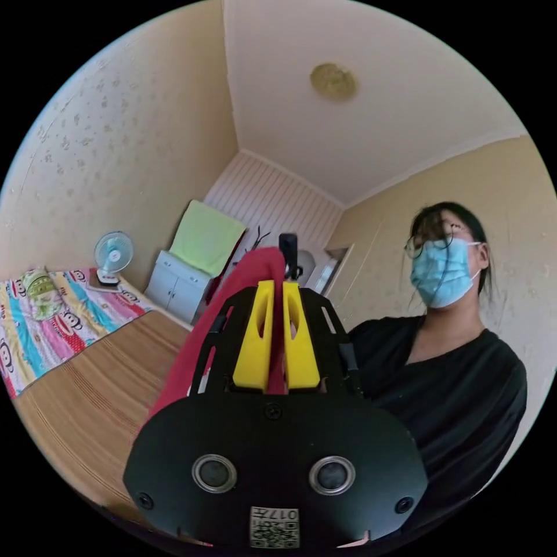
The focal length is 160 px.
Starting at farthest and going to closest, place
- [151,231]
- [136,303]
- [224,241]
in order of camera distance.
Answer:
[224,241] → [151,231] → [136,303]

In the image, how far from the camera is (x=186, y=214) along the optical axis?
2.142 metres

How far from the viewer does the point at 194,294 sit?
2128 mm

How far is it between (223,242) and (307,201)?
177.6cm

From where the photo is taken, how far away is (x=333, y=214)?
3.015 meters

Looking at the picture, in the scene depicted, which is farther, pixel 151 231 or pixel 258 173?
pixel 258 173

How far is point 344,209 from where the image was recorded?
3.029 meters

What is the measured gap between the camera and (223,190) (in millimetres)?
2590

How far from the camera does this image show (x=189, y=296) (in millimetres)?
2122

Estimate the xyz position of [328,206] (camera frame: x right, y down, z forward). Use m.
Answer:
(0.959, -1.552, 2.972)

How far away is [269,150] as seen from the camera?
2.332 m

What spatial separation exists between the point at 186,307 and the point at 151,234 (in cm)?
113.3

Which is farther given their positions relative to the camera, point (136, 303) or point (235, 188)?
point (235, 188)

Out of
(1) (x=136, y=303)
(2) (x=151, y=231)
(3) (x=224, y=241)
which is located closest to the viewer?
(1) (x=136, y=303)

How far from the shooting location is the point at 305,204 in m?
2.890

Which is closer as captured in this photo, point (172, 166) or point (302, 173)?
point (172, 166)

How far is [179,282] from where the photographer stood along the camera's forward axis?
2.087 meters

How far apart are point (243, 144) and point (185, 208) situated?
162.2 centimetres

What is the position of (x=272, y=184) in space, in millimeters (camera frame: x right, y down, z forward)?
(-144, -1870, 2736)

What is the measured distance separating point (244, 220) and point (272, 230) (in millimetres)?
522

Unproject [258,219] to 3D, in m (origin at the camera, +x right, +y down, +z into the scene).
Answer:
(-0.394, -1.143, 2.758)

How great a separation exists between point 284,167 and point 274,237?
4.721ft

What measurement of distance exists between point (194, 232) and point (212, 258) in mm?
491
